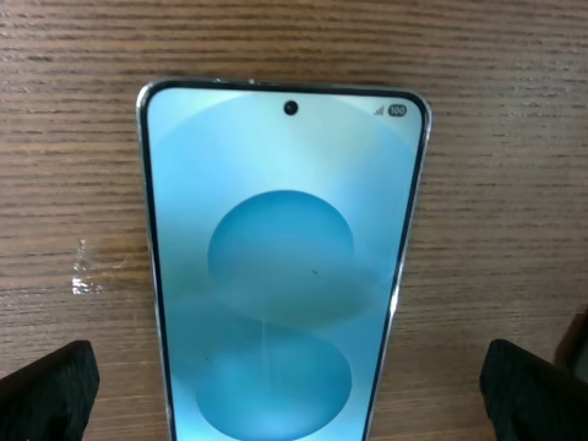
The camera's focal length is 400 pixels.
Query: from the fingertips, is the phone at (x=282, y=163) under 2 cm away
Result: No.
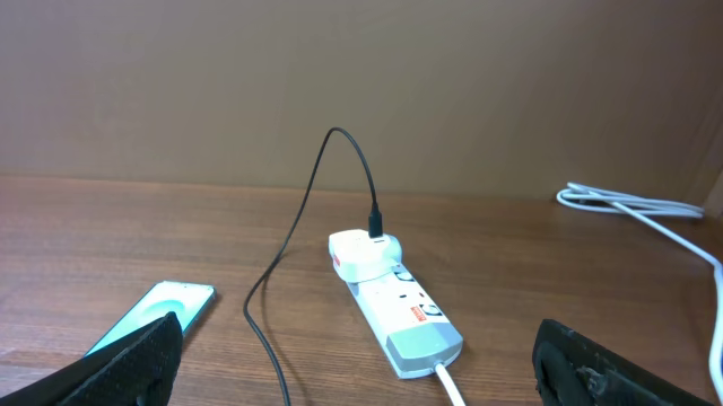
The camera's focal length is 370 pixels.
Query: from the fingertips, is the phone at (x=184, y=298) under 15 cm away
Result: No.
